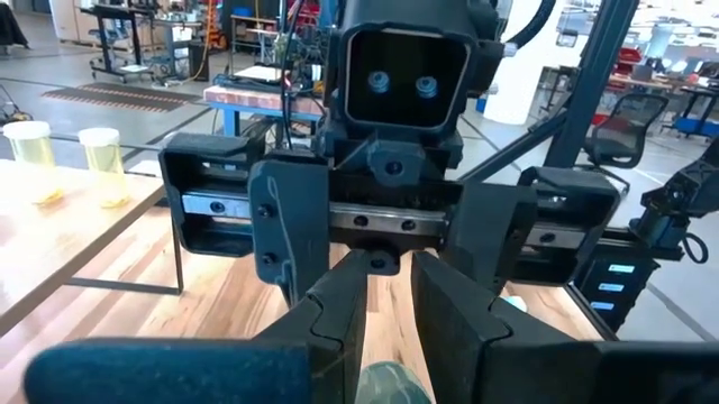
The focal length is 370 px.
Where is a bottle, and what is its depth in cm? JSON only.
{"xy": [98, 138], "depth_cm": 28.9}
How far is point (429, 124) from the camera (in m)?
0.143
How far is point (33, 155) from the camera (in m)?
0.288
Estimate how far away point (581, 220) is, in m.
0.148
